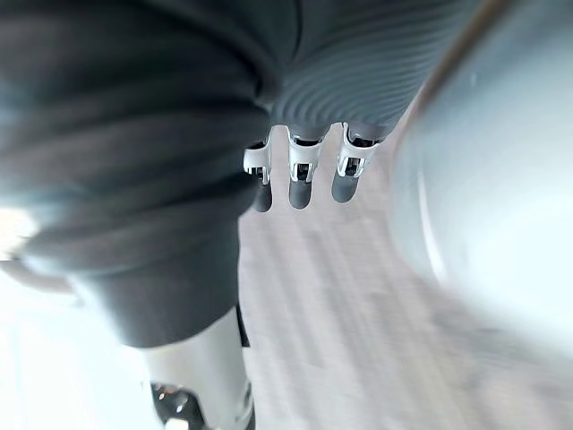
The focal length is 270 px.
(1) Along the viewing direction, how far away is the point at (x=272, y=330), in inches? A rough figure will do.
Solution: 31
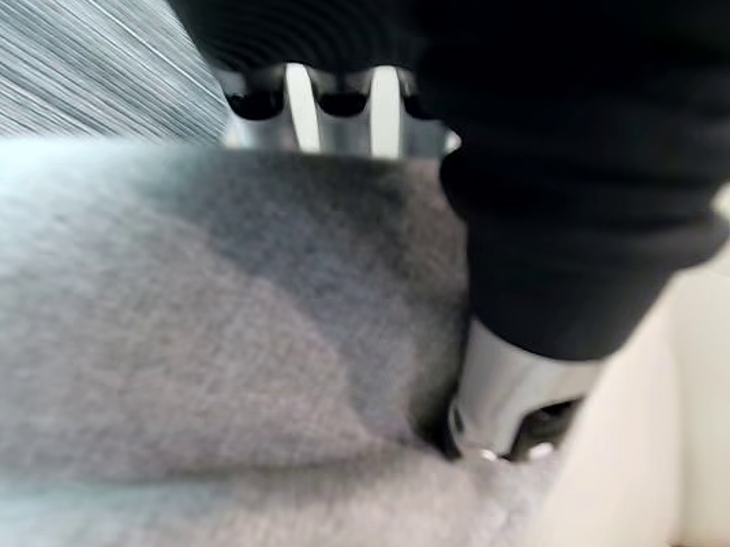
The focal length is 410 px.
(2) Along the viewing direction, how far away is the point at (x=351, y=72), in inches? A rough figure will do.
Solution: 3
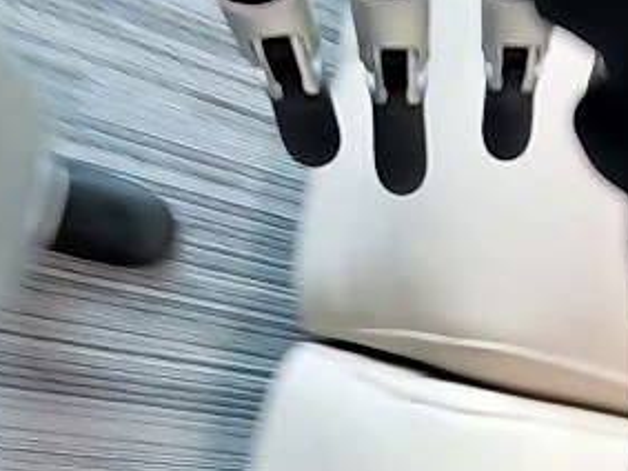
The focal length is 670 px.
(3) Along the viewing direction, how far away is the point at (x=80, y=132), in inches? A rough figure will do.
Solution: 24
